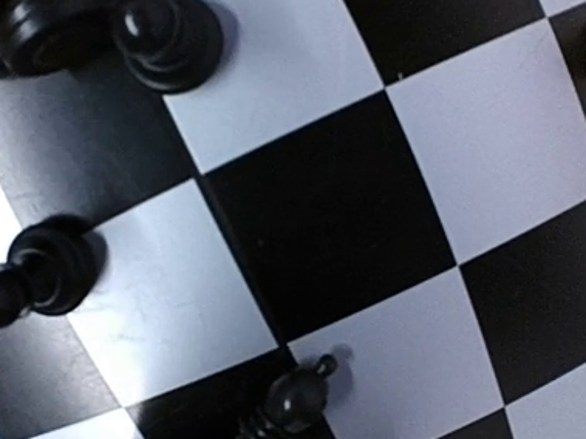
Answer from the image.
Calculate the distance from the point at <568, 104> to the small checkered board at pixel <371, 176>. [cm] about 3.7 cm
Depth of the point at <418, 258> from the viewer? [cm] about 8.5 cm
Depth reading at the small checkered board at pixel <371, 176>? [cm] about 8.2 cm
